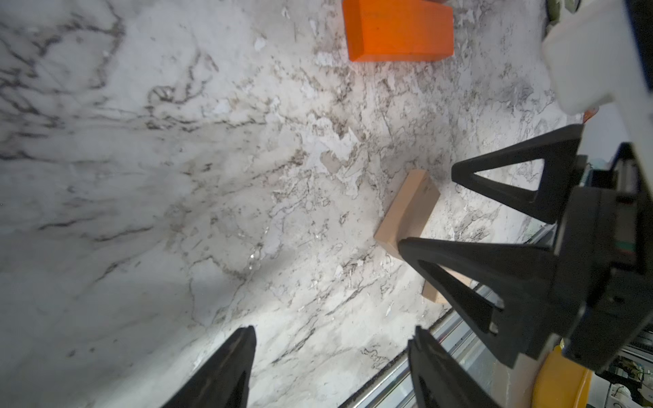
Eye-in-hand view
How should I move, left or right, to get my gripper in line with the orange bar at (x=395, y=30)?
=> right
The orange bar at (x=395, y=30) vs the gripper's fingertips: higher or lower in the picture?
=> higher
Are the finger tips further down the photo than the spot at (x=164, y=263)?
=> yes
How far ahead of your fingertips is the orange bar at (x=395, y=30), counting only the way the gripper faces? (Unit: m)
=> 0.099 m
